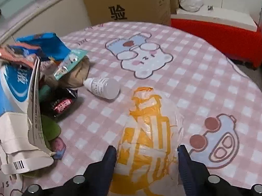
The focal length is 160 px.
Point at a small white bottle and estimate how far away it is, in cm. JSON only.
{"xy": [104, 86], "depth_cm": 17.5}
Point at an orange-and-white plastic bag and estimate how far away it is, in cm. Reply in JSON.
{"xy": [148, 157], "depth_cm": 10.3}
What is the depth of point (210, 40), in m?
1.098
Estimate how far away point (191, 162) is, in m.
0.091
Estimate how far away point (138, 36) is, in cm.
27.6
